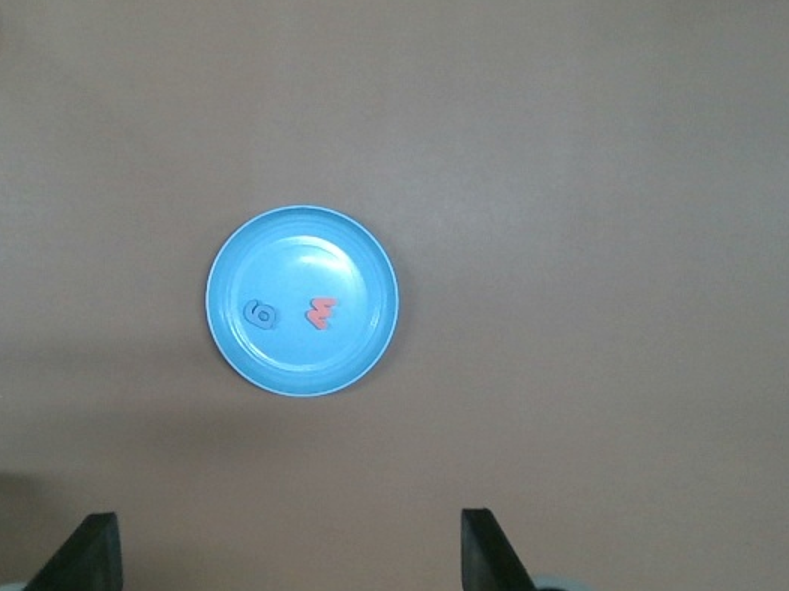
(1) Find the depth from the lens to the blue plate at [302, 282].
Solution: About 611 millimetres
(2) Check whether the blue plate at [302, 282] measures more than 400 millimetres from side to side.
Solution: No
